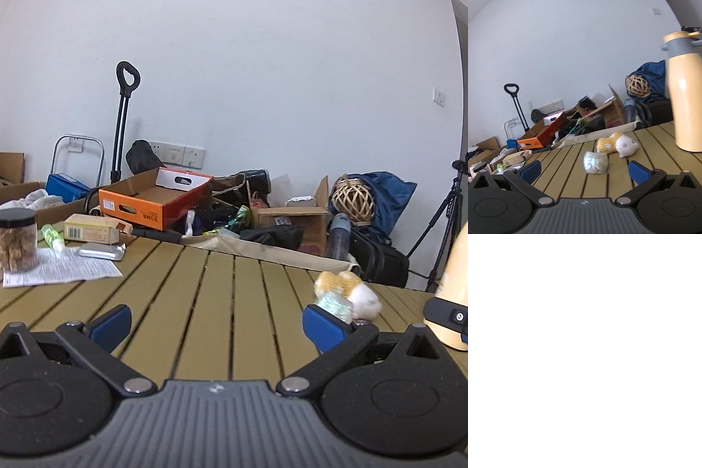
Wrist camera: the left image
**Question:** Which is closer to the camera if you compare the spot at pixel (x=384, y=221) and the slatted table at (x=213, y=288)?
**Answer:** the slatted table at (x=213, y=288)

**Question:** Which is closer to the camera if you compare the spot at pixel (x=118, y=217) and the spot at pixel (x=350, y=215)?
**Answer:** the spot at pixel (x=118, y=217)

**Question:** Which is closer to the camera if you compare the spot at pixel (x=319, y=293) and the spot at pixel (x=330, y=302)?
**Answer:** the spot at pixel (x=330, y=302)

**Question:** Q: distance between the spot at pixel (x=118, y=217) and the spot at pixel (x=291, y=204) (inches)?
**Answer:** approx. 24 inches

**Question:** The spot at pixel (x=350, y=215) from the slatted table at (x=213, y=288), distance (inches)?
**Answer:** approx. 32 inches

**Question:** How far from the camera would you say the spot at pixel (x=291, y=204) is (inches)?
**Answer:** approx. 39 inches

